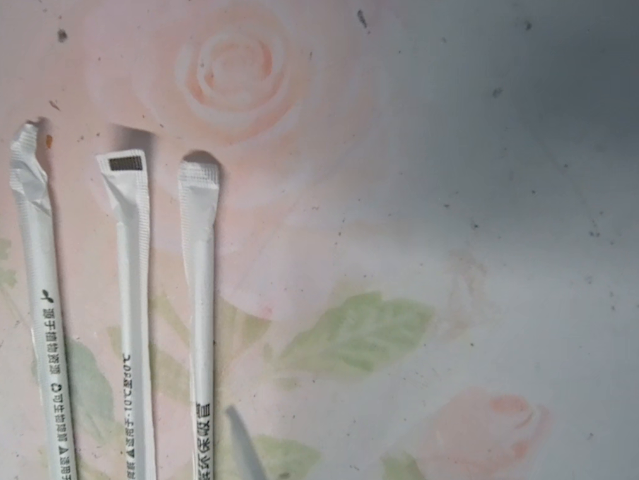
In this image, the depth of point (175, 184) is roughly 140 mm.
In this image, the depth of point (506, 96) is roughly 138 mm.
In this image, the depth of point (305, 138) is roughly 138 mm.
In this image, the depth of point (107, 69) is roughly 131 mm.
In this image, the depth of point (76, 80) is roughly 132 mm.
